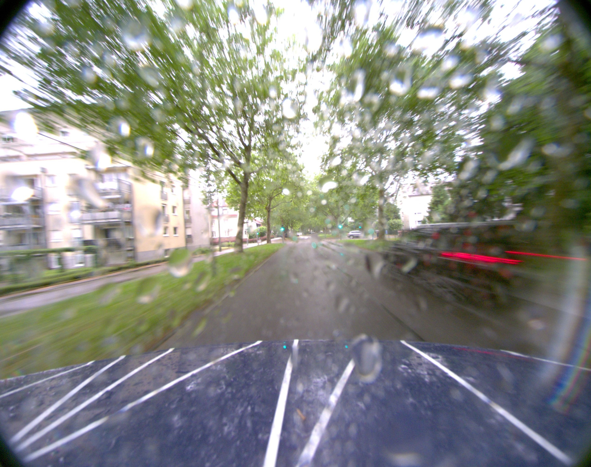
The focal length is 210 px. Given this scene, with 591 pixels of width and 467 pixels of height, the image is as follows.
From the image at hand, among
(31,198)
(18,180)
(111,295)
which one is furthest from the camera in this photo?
(18,180)

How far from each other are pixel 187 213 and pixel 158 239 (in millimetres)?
6880

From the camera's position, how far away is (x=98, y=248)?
52.2ft

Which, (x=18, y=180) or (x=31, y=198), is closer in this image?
(x=31, y=198)

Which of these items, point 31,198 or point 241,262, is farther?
point 31,198

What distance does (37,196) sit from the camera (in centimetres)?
2005

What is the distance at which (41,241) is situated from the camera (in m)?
23.0

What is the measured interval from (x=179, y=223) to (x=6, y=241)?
1524cm

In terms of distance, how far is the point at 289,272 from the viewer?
895 cm

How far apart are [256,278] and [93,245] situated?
20102 millimetres

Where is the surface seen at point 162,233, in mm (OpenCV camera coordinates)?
(-15649, -221, 24195)

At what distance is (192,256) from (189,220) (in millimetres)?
10229

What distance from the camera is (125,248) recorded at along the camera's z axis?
1937 centimetres

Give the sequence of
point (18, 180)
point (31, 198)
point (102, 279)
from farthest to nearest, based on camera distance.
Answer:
point (18, 180) → point (31, 198) → point (102, 279)

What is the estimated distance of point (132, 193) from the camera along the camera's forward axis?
20.3 meters

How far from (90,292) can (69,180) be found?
2085 cm

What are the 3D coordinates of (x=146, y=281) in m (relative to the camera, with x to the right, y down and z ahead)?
(-6.48, 1.95, 8.94)

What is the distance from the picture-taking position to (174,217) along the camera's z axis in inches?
1055

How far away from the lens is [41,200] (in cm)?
2041

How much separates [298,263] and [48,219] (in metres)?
26.6

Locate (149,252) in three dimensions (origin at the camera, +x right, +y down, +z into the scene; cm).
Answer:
(-1559, 174, 2195)

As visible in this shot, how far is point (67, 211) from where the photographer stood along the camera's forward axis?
67.4 ft

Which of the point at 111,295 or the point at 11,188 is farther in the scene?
the point at 11,188
